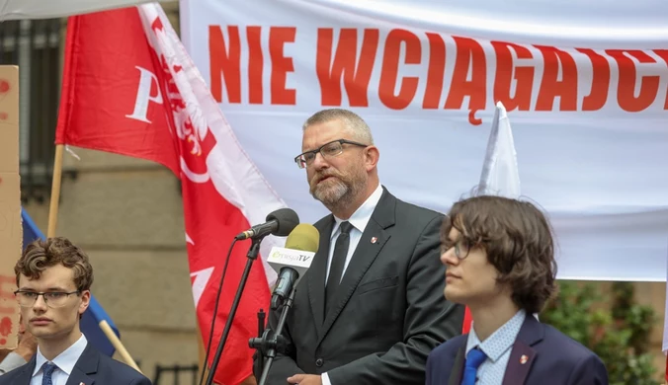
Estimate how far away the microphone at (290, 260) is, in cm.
753.9
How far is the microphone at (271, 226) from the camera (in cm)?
808.6
